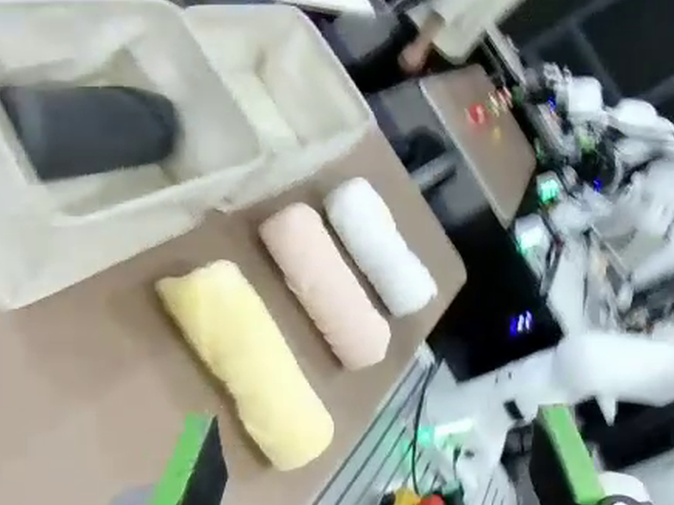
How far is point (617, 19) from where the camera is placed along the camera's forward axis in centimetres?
324.2

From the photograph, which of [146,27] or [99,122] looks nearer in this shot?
[99,122]

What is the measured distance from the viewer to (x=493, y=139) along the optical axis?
2184 mm

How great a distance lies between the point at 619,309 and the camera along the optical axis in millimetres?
2655

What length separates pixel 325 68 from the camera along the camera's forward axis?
817mm

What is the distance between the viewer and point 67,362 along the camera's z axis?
434 mm

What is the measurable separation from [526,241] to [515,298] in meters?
0.24

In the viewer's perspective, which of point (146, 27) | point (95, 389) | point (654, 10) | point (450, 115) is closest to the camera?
point (95, 389)

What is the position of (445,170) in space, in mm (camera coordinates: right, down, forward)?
(399, -303, 2024)

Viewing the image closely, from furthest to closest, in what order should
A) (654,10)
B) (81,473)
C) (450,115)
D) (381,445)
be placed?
(654,10), (450,115), (381,445), (81,473)

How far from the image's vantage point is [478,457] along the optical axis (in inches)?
40.39

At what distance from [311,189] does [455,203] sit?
4.306ft

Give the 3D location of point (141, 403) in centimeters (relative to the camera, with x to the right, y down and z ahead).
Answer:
(-17.6, 13.4, 47.0)

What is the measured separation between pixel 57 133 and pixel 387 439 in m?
0.74

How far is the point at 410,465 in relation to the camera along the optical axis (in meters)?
0.96

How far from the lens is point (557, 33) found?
350.9cm

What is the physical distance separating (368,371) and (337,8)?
38.76 inches

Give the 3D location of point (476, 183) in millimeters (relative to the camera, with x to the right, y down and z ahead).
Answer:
(500, -252, 1961)

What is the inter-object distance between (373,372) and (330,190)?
0.30 metres

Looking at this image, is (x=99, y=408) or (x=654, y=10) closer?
(x=99, y=408)

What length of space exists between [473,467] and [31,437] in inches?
33.79

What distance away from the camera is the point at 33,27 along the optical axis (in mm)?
425
